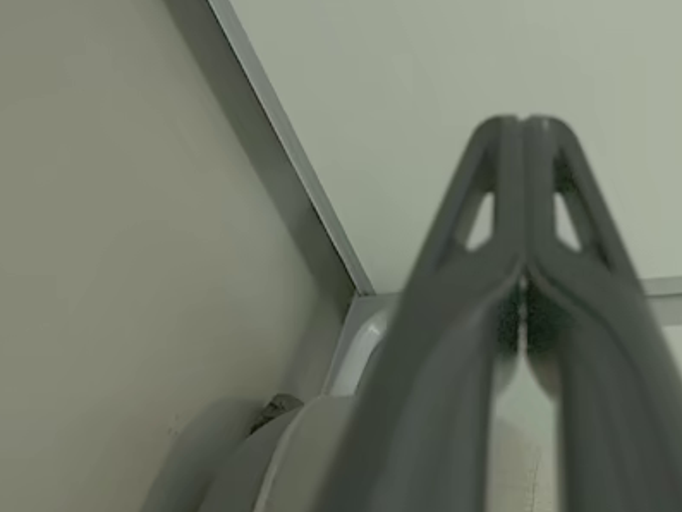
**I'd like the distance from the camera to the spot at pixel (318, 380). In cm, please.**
The camera is 103.1 centimeters from the spot at pixel (318, 380).

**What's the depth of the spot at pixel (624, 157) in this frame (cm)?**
76.5 centimeters.

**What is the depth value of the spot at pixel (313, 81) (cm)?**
Depth: 81.7 centimeters.

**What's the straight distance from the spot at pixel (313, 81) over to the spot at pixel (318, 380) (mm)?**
About 382 millimeters apart.

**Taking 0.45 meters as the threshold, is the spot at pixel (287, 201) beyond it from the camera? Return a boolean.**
True

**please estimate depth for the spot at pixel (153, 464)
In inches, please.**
About 30.8 inches.

